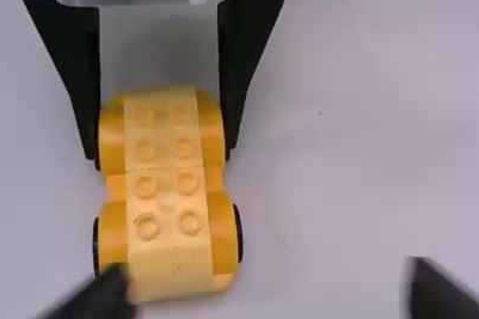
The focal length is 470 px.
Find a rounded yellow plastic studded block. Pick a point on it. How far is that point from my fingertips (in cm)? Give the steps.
Where the fingertips would meet: pixel (270, 287), depth ≈ 9.5 cm
Rounded yellow plastic studded block: pixel (167, 224), depth ≈ 18.3 cm
Ahead = object depth − fingertip depth = 18.3 − 9.5 = 8.8 cm
Right of the fingertips ≈ -3.9 cm
Down from the fingertips ≈ 0.8 cm
Straight-line distance = √(ahead² + right² + down²) = √(8.8² + (-3.9)² + 0.8²) = 9.7 cm
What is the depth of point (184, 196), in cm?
18.8
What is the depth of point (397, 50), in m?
0.294
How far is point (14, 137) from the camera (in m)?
0.230
